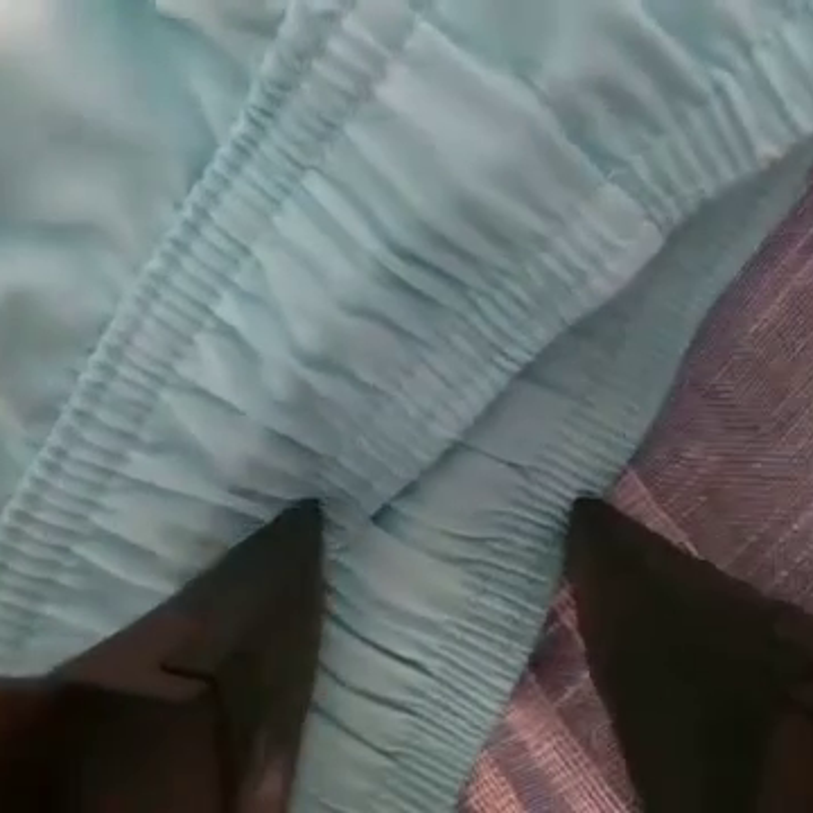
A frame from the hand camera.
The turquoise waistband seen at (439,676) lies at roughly 10.6 cm from the camera.
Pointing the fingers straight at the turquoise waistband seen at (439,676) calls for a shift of 0.1 cm to the left and 1.8 cm down.
